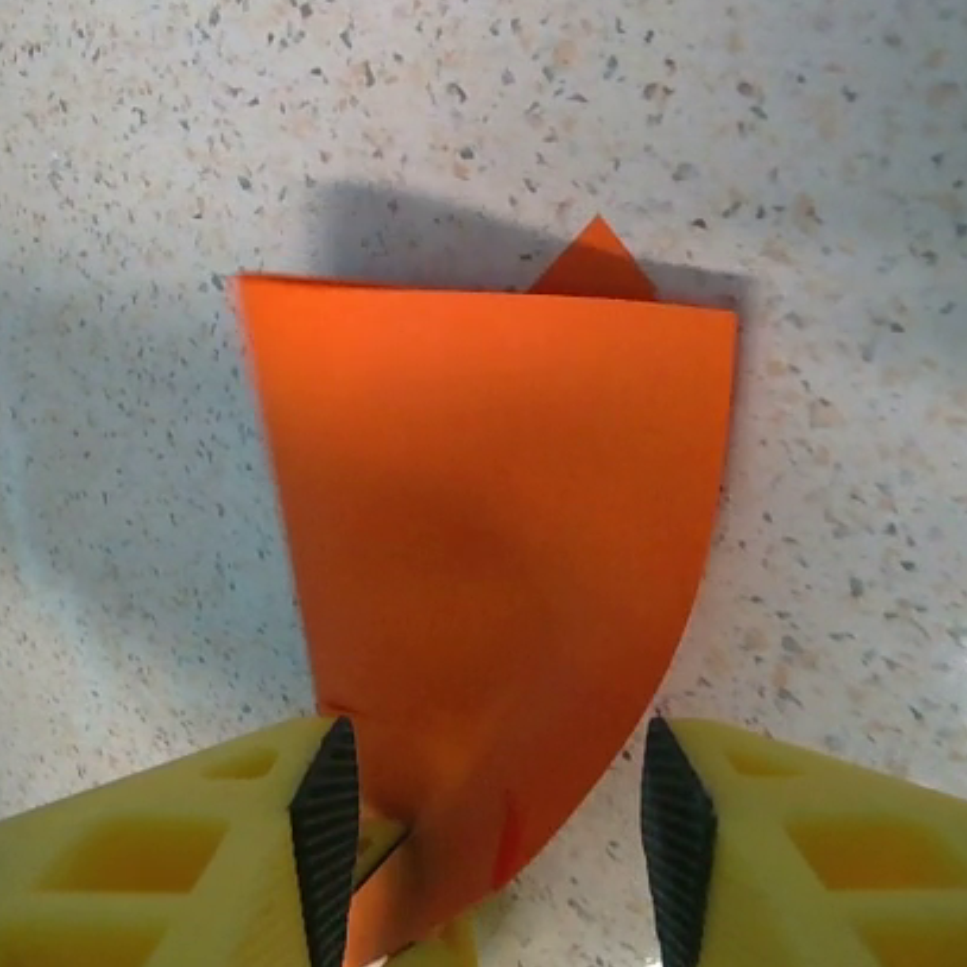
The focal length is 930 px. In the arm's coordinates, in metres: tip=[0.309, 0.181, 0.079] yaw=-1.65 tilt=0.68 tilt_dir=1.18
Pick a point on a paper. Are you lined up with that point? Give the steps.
Paper: at (483, 481)
Going straight down, the gripper lands at: (772, 539)
Offset right in the picture: about -0.054 m
Offset up in the picture: about 0.000 m
Picture right, in the arm's axes = (cos(yaw), sin(yaw)) = (cos(-1.65), sin(-1.65)) = (-0.079, -0.997)
Picture up, in the arm's axes = (-sin(yaw), cos(yaw)) = (0.997, -0.079)
Move = offset right * picture right + offset up * picture up = -0.054 * (-0.079, -0.997) + 0.000 * (0.997, -0.079) = (0.004, 0.054) m
Target = tip + move = (0.309, 0.181) + (0.004, 0.054) = (0.313, 0.235) m
Distance to move = sqrt(0.004^2 + 0.054^2) = 0.054 m
Lined up (within 0.02 m)? 0.054 >= 0.02, so no
